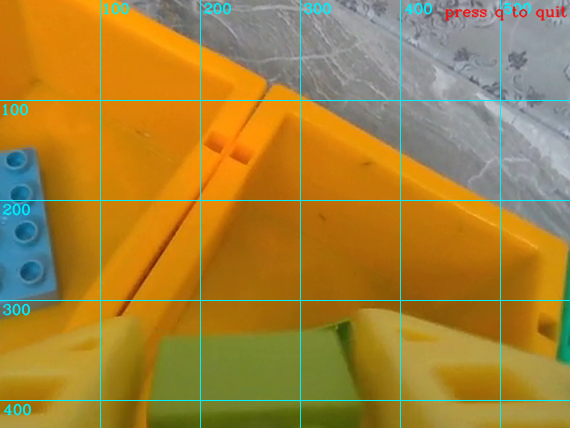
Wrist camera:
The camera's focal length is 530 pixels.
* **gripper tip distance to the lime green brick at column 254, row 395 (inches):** 0.7
